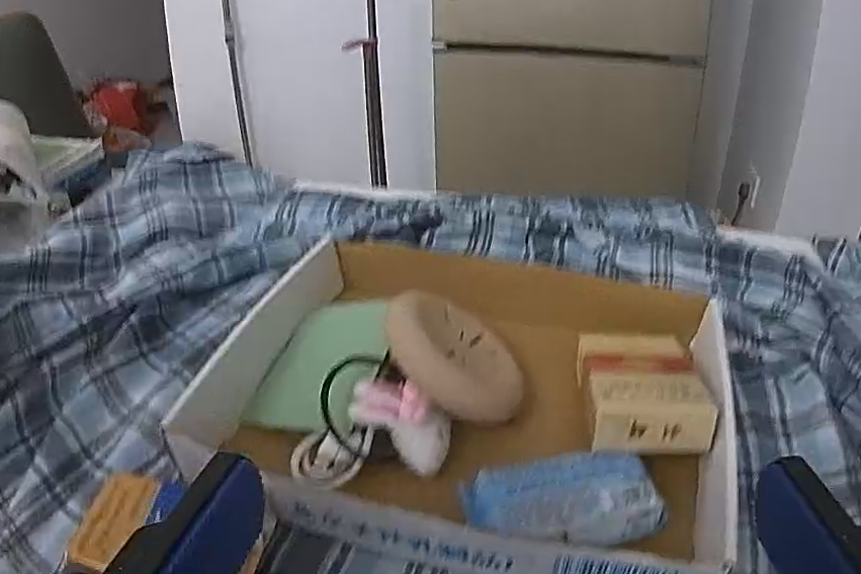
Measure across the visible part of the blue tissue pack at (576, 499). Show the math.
True size ≈ 8.4 cm
Edge pixels: (461, 499), (662, 499)
Apparent size = 662 − 461 = 201 px
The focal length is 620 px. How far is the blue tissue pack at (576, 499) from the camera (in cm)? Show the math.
Depth = focal length × true size / apparent size = 620 × 8.4 / 201 = 25.9 cm
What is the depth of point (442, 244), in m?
0.461
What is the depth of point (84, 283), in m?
0.377
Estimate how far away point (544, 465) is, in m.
0.260
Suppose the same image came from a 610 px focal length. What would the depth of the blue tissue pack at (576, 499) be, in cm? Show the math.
Depth = focal length × true size / apparent size = 610 × 8.4 / 201 = 25.5 cm
